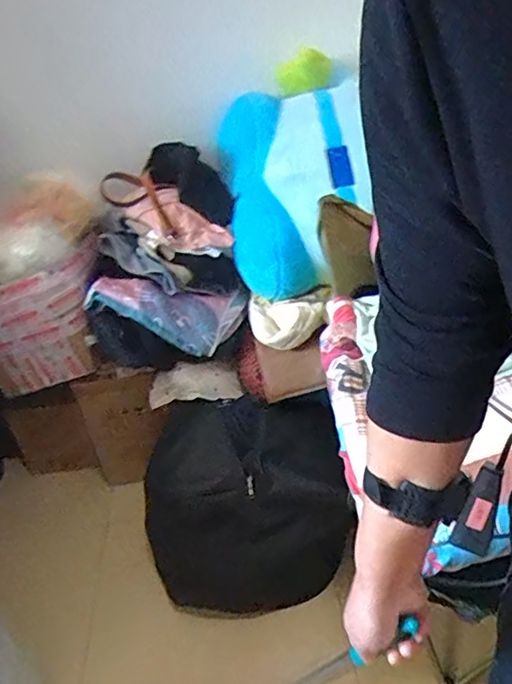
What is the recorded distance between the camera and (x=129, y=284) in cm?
124.5

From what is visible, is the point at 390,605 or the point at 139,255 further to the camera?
the point at 139,255

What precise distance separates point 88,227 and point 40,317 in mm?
242

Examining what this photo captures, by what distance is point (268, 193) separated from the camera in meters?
1.244

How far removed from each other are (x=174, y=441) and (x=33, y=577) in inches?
21.33

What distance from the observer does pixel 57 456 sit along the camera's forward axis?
1.574m

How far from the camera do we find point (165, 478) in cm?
115.6

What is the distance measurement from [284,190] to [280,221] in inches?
2.94

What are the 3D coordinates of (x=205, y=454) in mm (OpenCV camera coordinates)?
(-110, 245, 1165)

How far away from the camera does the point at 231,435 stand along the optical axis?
3.871 feet

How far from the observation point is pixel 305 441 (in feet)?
3.851

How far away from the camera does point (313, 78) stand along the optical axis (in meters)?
1.262

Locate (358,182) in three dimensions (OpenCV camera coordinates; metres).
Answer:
(0.223, -0.346, 1.156)

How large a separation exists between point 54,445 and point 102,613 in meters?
0.512

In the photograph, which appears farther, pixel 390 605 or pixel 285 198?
pixel 285 198

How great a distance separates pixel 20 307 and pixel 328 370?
749mm

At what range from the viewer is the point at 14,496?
153.6 cm

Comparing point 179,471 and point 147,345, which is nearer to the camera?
point 179,471

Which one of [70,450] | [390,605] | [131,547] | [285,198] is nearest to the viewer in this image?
[390,605]

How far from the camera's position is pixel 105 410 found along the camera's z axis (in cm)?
137.8

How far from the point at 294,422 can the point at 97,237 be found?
2.107ft

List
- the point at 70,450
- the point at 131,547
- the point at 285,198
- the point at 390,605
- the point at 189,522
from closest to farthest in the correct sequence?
the point at 390,605, the point at 189,522, the point at 285,198, the point at 131,547, the point at 70,450

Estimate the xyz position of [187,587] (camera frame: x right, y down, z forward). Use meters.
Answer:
(-0.148, 0.531, 1.154)
